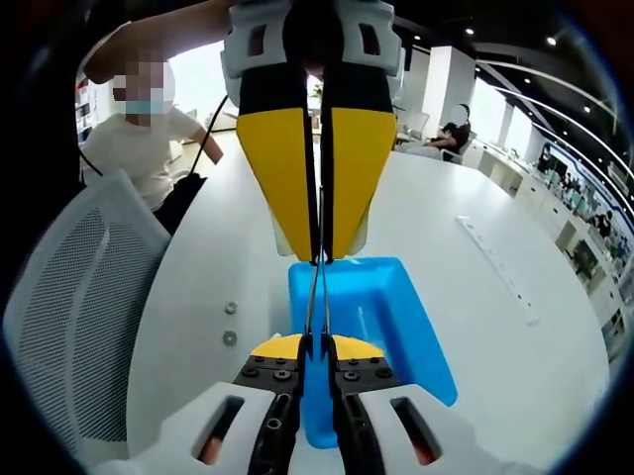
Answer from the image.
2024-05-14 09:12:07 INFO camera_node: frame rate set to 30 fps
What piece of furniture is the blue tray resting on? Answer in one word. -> Table
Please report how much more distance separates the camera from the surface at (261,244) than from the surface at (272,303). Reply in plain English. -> Roughly 6.9 cm farther from the camera.
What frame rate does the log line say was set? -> 30 fps
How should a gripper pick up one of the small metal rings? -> Pinch it gently by its outer edges with the tips so that it doesn't slip away.
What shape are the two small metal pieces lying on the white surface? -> Round, like rings
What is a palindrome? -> A palindrome is a word or phrase that reads the same forwards and backwards, such as "level".
